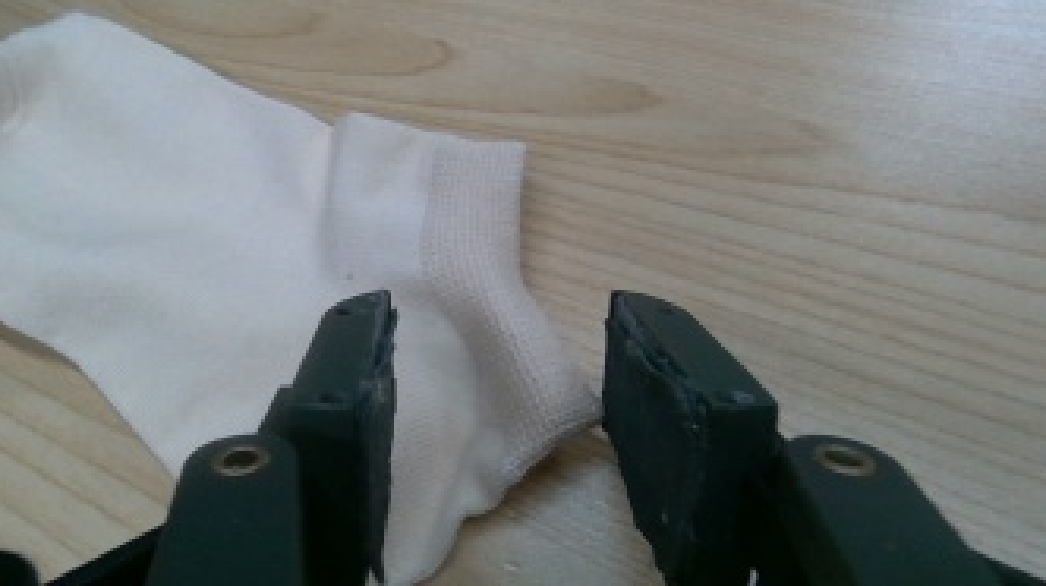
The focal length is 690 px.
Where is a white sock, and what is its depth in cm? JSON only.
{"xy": [140, 209], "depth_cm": 15.5}
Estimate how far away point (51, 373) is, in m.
0.15
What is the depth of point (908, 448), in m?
0.10
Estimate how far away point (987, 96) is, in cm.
13.1
